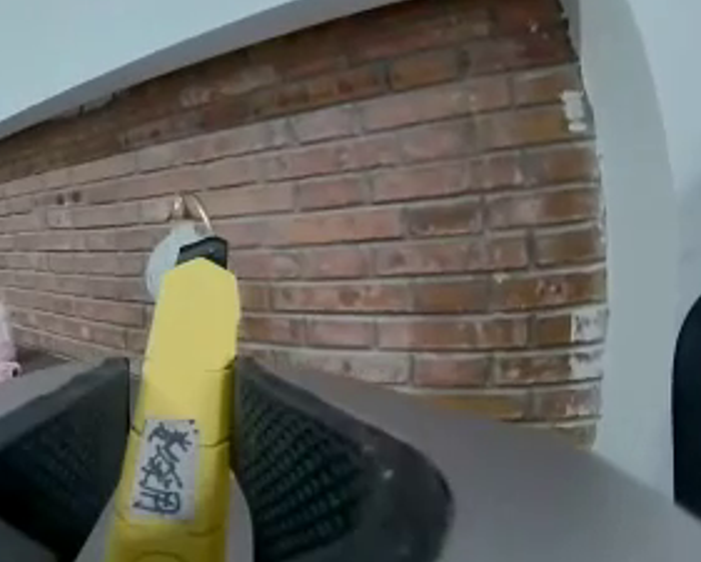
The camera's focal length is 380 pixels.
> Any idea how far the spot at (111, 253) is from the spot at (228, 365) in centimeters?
81.4 cm
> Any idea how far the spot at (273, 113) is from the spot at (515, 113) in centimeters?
39.8 cm
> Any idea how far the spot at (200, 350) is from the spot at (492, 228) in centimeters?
56.7 cm
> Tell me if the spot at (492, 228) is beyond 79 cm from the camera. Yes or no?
no
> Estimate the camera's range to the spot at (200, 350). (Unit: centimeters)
11.1 cm
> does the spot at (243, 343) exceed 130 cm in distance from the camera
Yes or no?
no
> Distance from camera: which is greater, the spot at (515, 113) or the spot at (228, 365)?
the spot at (515, 113)
